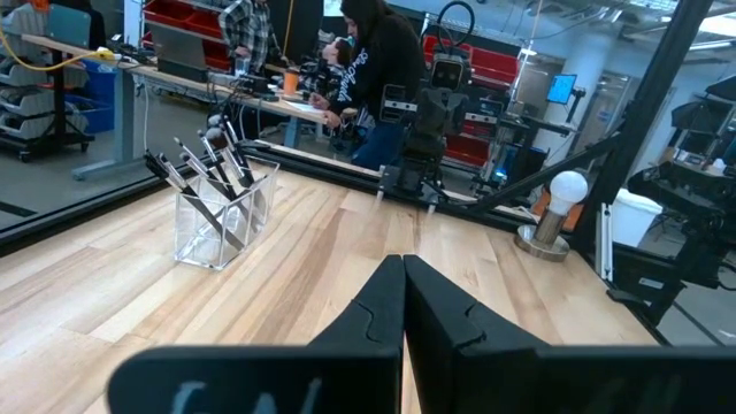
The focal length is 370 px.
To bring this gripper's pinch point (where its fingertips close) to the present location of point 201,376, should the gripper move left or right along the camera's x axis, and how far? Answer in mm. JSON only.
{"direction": "left", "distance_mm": 26}

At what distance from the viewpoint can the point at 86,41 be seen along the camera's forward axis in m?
2.044

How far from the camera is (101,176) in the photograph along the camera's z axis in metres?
2.343

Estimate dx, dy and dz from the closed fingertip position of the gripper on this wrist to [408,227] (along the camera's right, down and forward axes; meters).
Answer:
(0.055, 0.010, 0.531)

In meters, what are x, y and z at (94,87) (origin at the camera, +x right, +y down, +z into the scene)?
(-2.071, -0.917, 2.761)

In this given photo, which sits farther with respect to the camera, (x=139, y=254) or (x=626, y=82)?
(x=626, y=82)

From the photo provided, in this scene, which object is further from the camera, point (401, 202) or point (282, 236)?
point (401, 202)

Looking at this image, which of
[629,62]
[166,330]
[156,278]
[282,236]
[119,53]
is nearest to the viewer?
[166,330]

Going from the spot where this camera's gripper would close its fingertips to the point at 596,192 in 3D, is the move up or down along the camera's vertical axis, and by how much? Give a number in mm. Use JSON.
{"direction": "up", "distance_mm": 52}

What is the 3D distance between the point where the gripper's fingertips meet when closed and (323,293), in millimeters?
312

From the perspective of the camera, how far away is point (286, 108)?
1920 mm

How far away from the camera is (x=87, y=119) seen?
265.6cm

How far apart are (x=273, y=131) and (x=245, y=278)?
1.998 meters

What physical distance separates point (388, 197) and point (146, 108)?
260.8cm

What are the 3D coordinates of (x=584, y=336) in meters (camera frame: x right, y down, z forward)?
(0.262, 0.155, 0.452)

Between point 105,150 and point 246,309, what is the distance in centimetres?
302.4

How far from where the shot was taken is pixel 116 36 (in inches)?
83.94

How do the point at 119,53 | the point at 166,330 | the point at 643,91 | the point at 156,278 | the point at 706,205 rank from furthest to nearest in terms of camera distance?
the point at 119,53, the point at 706,205, the point at 643,91, the point at 156,278, the point at 166,330

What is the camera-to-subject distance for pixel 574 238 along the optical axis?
2.383 feet

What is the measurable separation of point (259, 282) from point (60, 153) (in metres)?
2.883

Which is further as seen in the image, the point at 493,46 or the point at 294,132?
the point at 493,46

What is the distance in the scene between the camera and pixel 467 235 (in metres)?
0.672

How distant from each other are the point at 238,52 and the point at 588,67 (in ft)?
10.870

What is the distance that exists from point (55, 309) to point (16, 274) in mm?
66

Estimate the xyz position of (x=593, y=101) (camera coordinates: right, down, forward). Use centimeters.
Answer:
(220.4, -107.3, 365.1)

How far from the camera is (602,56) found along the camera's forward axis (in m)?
3.636

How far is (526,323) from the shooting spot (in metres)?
0.447
